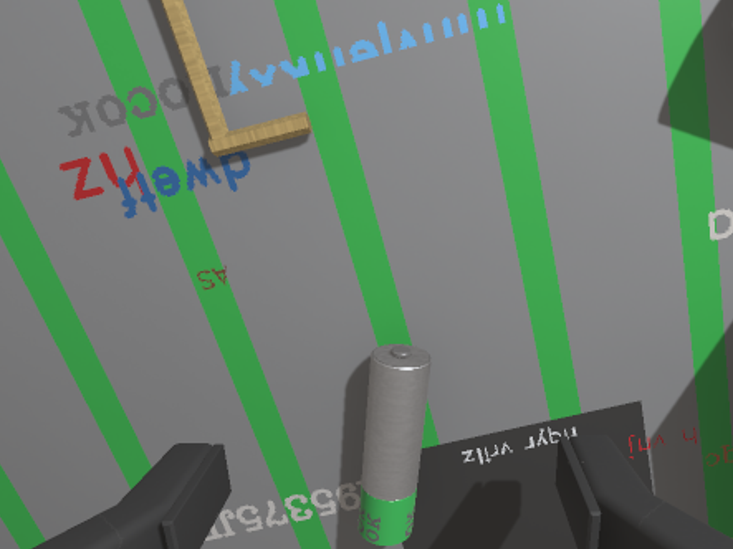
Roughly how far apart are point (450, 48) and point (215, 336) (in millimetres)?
86

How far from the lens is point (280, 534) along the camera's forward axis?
15.3 cm

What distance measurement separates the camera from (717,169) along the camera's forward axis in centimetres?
11.4

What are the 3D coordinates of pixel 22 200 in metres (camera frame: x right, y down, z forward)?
(-0.076, -0.016, 0.134)

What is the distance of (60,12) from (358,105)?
0.06 meters

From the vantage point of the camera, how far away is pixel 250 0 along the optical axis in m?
0.12

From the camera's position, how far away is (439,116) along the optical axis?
0.390 ft

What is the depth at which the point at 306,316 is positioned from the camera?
0.13 meters

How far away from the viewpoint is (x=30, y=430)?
0.495 ft

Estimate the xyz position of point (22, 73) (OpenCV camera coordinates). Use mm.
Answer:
(-70, -41, 127)

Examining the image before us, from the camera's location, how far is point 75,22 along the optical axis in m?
0.12

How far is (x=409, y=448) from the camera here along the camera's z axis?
12.6 cm
